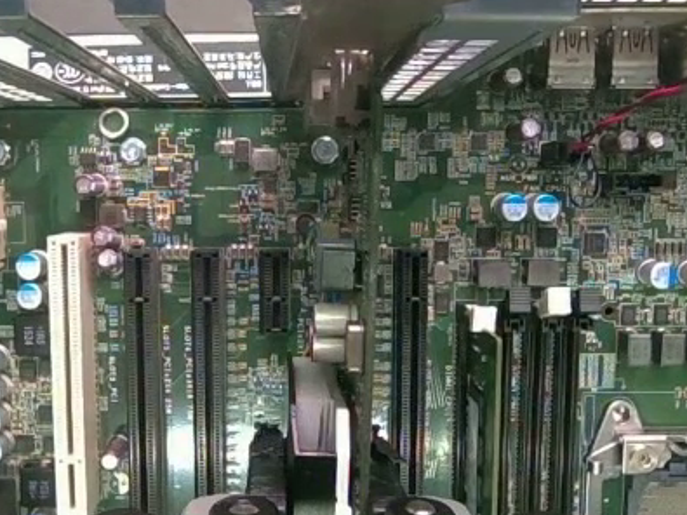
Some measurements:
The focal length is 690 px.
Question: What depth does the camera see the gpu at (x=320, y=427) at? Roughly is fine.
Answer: around 136 mm

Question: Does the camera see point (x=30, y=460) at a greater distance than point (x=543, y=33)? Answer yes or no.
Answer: yes

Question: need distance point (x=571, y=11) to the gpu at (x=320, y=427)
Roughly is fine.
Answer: around 86 mm

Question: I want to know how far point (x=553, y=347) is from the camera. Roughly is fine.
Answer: around 215 mm

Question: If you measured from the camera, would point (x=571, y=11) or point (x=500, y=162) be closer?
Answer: point (x=571, y=11)

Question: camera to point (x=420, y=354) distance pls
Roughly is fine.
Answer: around 213 mm

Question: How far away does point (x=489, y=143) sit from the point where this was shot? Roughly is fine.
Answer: around 211 mm

